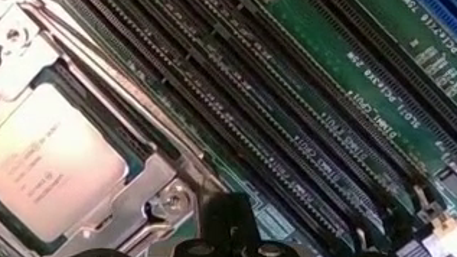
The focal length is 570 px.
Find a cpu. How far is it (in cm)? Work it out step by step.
Position in the image: (52, 159)
Edges: (6, 123), (91, 208)
Size in the image = √((91 − 6)² + (208 − 123)²) = 120 px
Actual size ≈ 3.7 cm
Depth = focal length × actual size / size in the image = 570 × 3.7 / 120 = 17.6 cm
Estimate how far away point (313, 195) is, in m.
0.164
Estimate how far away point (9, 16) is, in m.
0.172
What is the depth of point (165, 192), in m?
0.171
